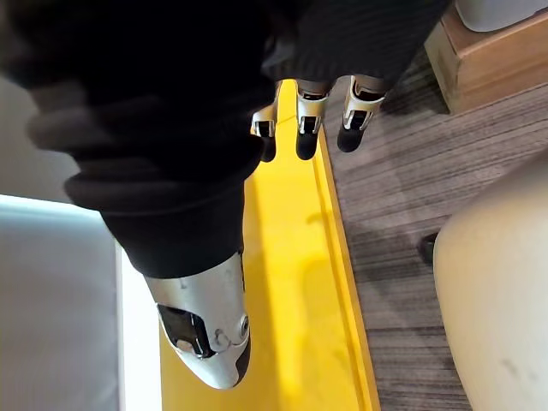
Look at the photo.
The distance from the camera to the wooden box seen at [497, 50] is 36.4 cm.
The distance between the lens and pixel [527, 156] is 48.3 cm.
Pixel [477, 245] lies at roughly 11.3 cm from the camera.
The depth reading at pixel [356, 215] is 62.6 cm.
